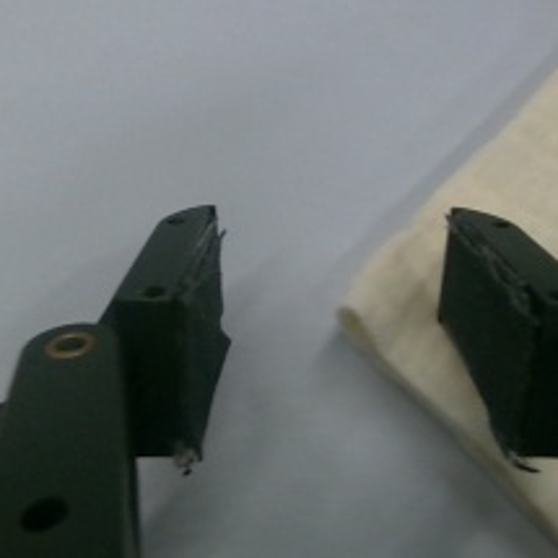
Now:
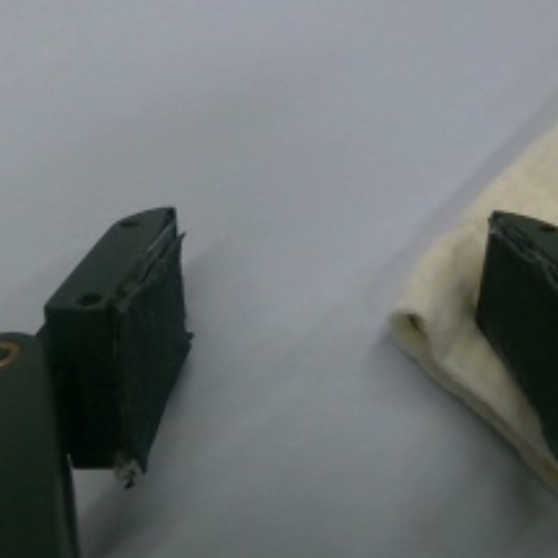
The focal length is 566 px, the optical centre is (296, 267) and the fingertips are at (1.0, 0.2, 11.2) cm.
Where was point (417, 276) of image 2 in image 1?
[361, 274]
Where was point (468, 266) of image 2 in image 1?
[415, 262]
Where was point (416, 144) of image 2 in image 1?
[390, 145]
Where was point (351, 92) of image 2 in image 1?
[330, 96]
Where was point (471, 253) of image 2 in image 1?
[419, 250]
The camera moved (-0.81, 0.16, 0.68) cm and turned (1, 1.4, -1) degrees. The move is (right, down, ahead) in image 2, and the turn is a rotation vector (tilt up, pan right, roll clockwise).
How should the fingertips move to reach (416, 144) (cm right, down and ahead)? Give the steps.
Same point in image 1: (390, 145)
Lens distortion: small
Corrected for the turn = (390, 145) rotated by (-1, -1.4, 1) degrees = (378, 157)
Parallax in x = 378 − 416 = -38 px
Pixels from centre = 378 − 296 = 82 px
Depth = (focal length × move right − pixels from centre × move ahead) ÷ parallax = (566 × (-0.81) − 82 × 0.68) ÷ (-38) = (-458.46 − 55.76) ÷ (-38) = -514.22 ÷ (-38) = 13.5 cm
Right of the camera = (x − centre x) × depth ÷ focal length = (416 − 296) × 13.5 ÷ 566 = 2.9 cm
Down from the camera = (y − centre y) × depth ÷ focal length = (144 − 267) × 13.5 ÷ 566 = -2.9 cm
Offset = (right, down, depth) − fingertips = (2.9, -2.9, 13.5) − (1.0, 0.2, 11.2) = (1.9, -3.1, 2.3) cm
Between the fingers? no
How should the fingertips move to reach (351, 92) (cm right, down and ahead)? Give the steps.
Same point in image 1: (330, 96)
Lens distortion: small
Corrected for the turn = (330, 96) rotated by (-1, -1.4, 1) degrees = (319, 107)
Parallax in x = 319 − 351 = -32 px
Pixels from centre = 319 − 296 = 23 px
Depth = (focal length × move right − pixels from centre × move ahead) ÷ parallax = (566 × (-0.81) − 23 × 0.68) ÷ (-32) = (-458.46 − 15.64) ÷ (-32) = -474.1 ÷ (-32) = 14.8 cm
Right of the camera = (x − centre x) × depth ÷ focal length = (351 − 296) × 14.8 ÷ 566 = 1.4 cm
Down from the camera = (y − centre y) × depth ÷ focal length = (92 − 267) × 14.8 ÷ 566 = -4.6 cm
Offset = (right, down, depth) − fingertips = (1.4, -4.6, 14.8) − (1.0, 0.2, 11.2) = (0.4, -4.8, 3.6) cm
Between the fingers? no
